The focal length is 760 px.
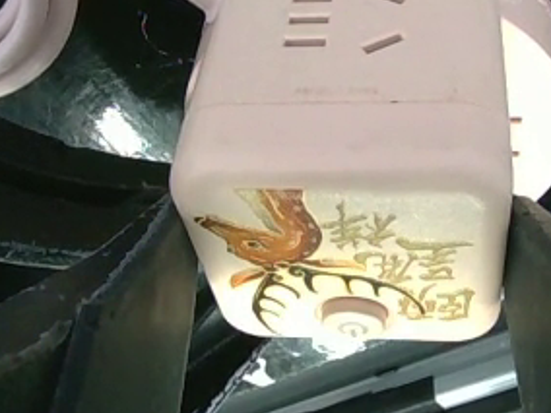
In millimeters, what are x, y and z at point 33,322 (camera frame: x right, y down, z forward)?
(-27, 13, 91)

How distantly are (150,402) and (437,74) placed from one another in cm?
6.8

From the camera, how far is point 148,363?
11.8cm

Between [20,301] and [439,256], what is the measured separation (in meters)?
0.07

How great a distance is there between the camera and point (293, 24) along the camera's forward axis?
0.452 feet

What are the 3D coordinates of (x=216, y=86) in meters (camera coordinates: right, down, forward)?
(-0.010, -0.021, 0.131)

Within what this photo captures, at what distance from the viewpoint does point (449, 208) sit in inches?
4.64

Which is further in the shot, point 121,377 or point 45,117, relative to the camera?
point 45,117

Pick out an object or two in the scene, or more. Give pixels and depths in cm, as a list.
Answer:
- round pink socket [542, 57]: 16.2 cm
- cube-shaped plug [348, 125]: 12.1 cm

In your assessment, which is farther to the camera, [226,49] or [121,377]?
[226,49]

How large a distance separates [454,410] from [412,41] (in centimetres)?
24.7

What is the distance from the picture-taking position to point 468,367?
1.103ft

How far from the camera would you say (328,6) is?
0.457ft

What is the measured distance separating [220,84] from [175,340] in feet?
0.14

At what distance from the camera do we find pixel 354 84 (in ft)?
0.41

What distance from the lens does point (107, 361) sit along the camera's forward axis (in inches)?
3.92

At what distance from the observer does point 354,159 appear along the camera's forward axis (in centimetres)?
11.7

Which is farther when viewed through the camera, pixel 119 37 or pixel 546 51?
pixel 119 37
